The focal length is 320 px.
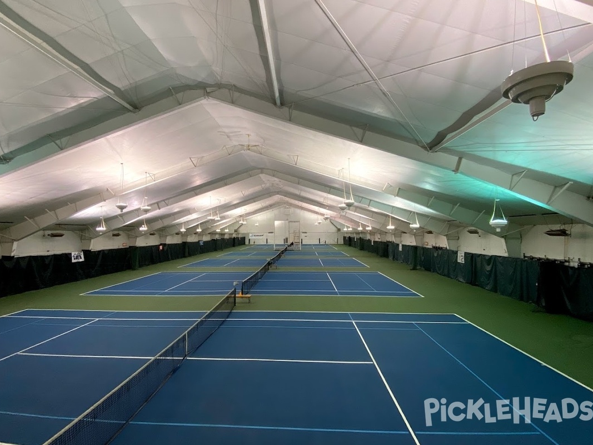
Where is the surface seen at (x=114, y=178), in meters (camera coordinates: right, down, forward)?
(-8.41, -2.05, 14.57)

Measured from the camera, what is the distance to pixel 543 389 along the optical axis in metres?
6.37

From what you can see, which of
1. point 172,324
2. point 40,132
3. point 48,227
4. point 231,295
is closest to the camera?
point 40,132

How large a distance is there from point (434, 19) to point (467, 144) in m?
4.62

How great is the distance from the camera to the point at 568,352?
8244 millimetres

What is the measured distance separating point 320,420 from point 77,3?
8265 millimetres

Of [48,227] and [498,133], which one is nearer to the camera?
[498,133]

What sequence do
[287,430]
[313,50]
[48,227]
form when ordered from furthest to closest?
1. [48,227]
2. [313,50]
3. [287,430]

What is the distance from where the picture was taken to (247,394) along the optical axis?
6.14 meters

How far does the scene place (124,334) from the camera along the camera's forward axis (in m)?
9.89

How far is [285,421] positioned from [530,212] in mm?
14240

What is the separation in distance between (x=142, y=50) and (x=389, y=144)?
7237 mm

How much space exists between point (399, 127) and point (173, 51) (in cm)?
635

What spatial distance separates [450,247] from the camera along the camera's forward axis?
23.6 metres

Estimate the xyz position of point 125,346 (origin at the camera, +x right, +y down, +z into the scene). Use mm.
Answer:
(-4725, 3434, 8725)

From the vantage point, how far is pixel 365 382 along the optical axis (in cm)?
664

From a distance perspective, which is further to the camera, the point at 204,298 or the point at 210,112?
the point at 204,298

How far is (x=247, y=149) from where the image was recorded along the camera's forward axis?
16.6 m

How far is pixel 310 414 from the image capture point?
18.0 feet

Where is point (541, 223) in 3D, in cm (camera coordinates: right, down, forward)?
(1136, 6, 1511)

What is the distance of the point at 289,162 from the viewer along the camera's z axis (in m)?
17.8

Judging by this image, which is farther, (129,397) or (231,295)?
(231,295)

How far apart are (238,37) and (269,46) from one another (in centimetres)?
105
